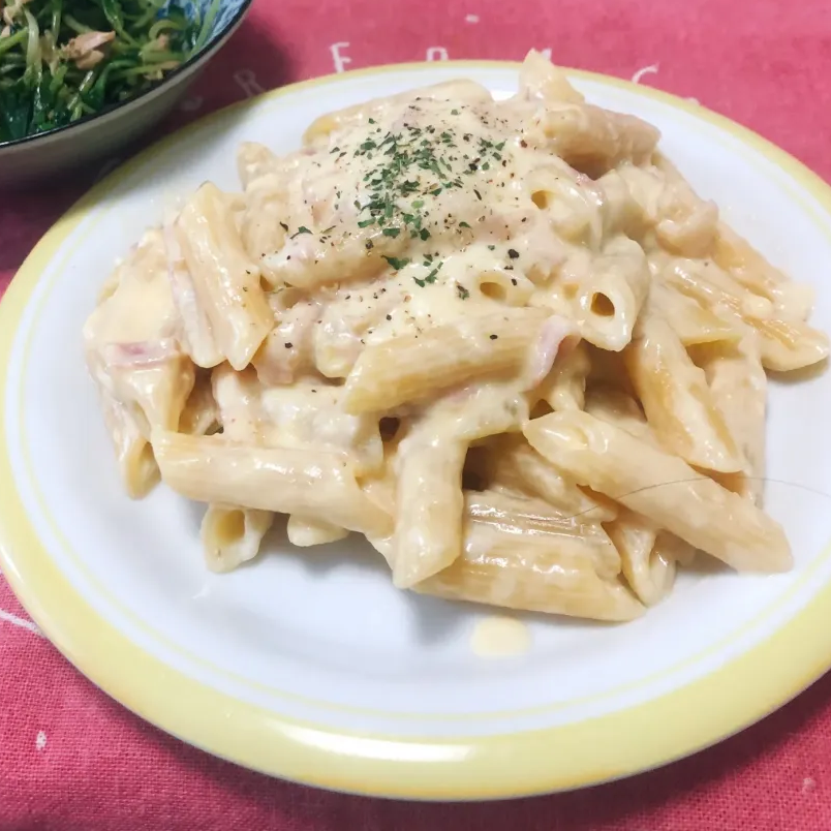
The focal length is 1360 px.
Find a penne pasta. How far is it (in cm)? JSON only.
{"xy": [461, 352], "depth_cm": 31.1}
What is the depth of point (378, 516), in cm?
30.4
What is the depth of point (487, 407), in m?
0.315
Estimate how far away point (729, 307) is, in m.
0.348
